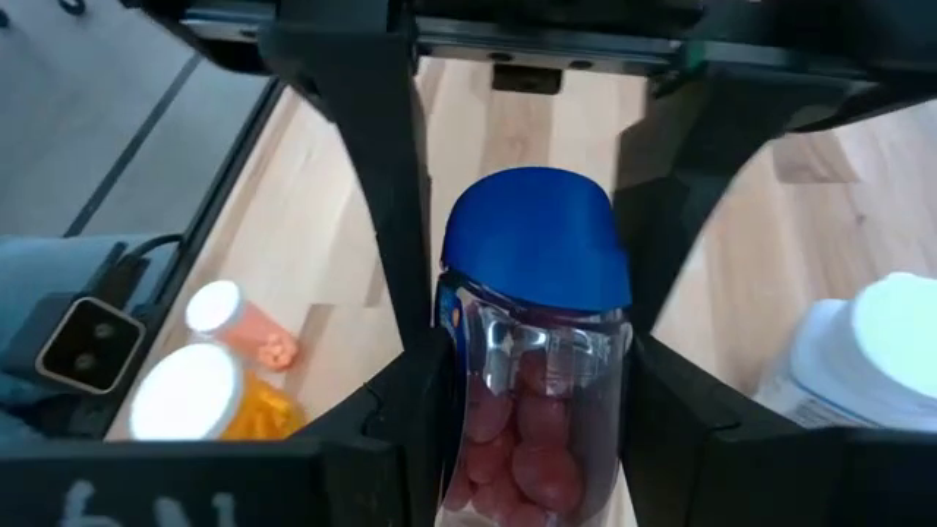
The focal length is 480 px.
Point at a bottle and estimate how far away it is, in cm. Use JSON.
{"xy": [535, 290], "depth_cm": 8.6}
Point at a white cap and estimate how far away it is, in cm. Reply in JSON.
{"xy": [186, 400], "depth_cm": 18.8}
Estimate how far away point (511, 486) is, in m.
0.083
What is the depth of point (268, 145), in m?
0.373
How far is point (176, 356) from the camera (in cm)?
20.0
